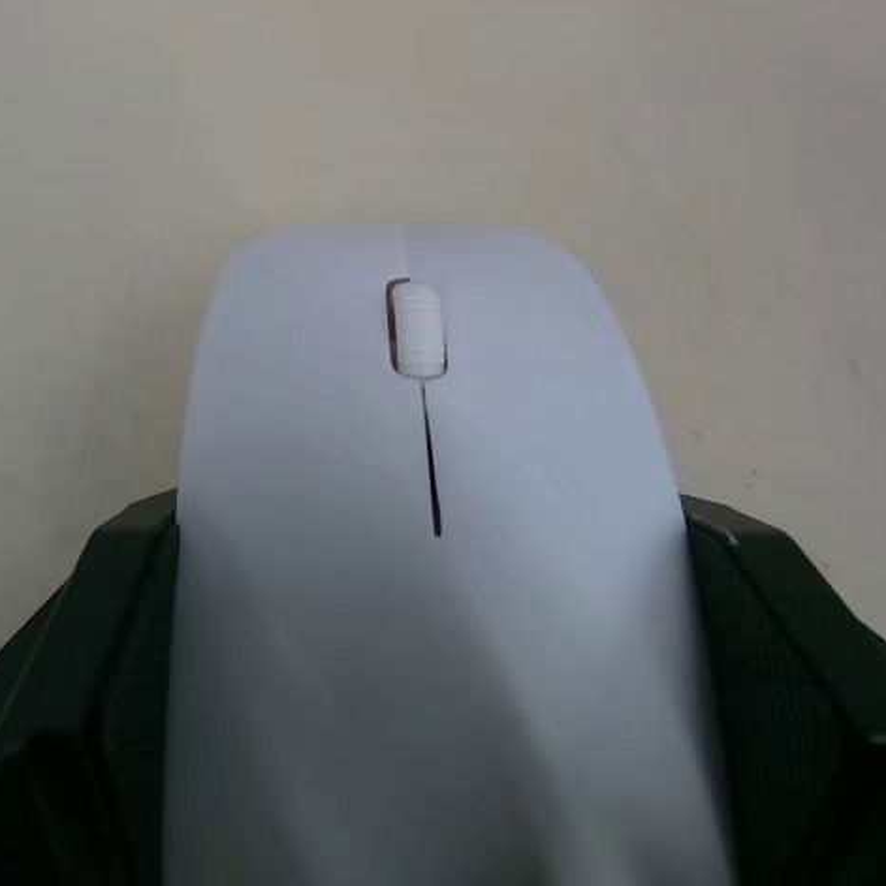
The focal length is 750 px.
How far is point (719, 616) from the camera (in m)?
0.08
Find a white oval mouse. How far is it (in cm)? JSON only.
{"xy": [439, 668], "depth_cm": 7.3}
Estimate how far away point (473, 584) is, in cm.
7.6
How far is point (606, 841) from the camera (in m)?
0.07
